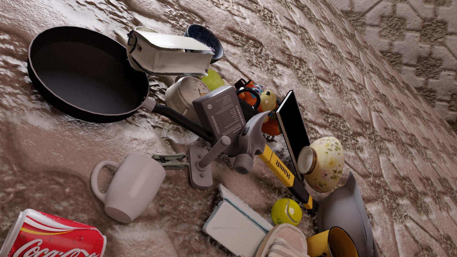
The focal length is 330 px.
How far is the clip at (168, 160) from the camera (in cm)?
61.4
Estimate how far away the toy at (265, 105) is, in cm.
86.6
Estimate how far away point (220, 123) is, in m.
0.68
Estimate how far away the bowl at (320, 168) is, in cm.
82.0
